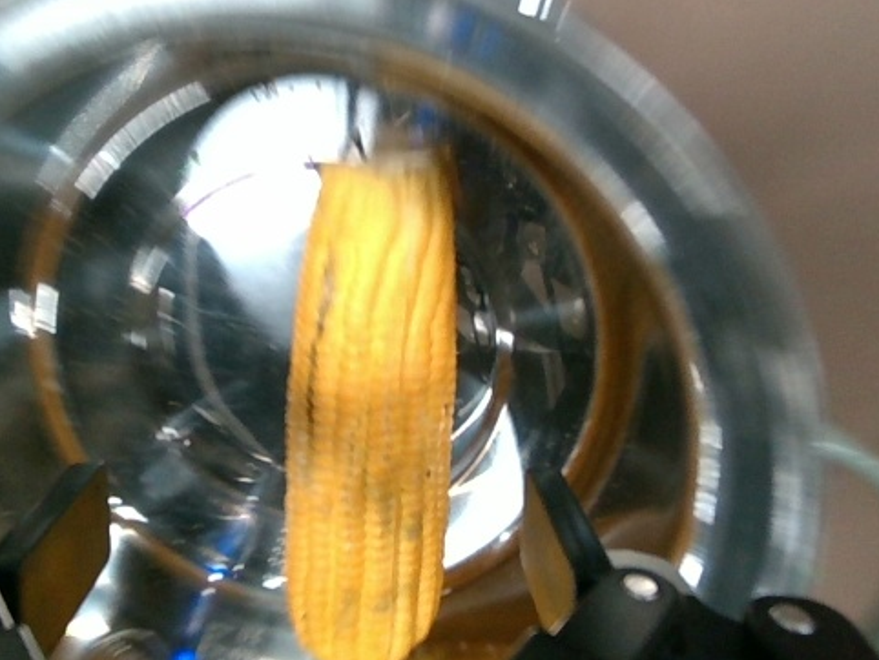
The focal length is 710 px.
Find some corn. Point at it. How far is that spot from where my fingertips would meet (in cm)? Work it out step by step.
Where the fingertips would meet: pixel (322, 485), depth ~ 16.4 cm
Corn: pixel (376, 409), depth ~ 17.8 cm
Ahead = object depth - fingertip depth = 17.8 - 16.4 = 1.4 cm
Right of the fingertips ~ 1.3 cm
Down from the fingertips ~ -1.4 cm
Straight-line distance = sqrt(ahead**2 + right**2 + down**2) = sqrt(1.4**2 + 1.3**2 + (-1.4)**2) = 2.4 cm
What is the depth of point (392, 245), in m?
0.177
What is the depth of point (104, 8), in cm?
15.5
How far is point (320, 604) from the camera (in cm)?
18.8
